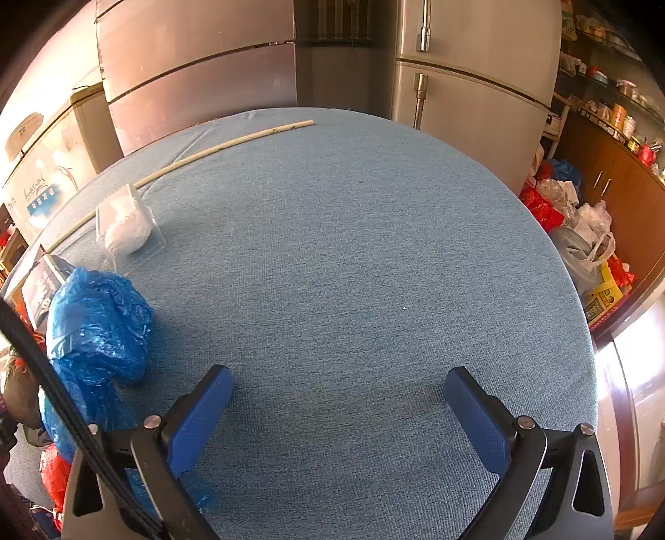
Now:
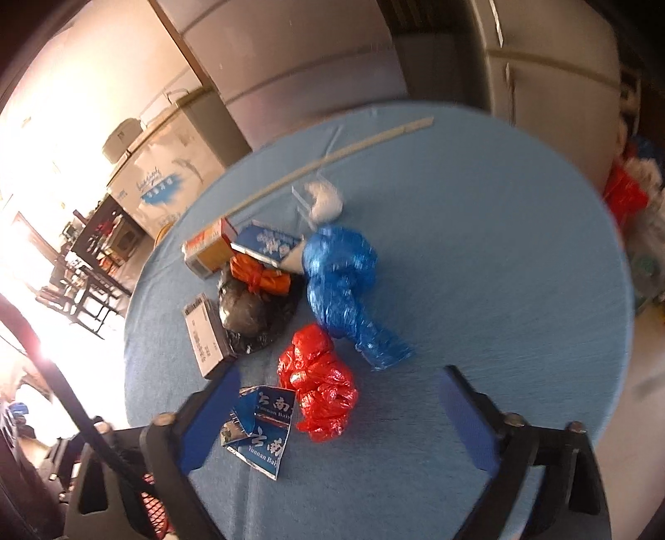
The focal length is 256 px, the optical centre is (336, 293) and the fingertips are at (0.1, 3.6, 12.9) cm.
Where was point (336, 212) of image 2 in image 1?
[134, 240]
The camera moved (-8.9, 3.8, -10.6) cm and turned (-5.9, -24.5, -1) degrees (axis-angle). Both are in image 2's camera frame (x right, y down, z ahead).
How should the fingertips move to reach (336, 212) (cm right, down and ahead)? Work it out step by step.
In image 1: (134, 240)
Lens distortion: too large to triangulate
Depth ≈ 33.5 cm
Right of the camera ≈ -0.1 cm
Down from the camera ≈ -11.1 cm
From the fingertips = (right, down, depth) − fingertips = (-0.1, -11.1, 33.5) − (0.1, 3.6, 12.9) = (-0.2, -14.7, 20.6) cm
Between the fingers? no
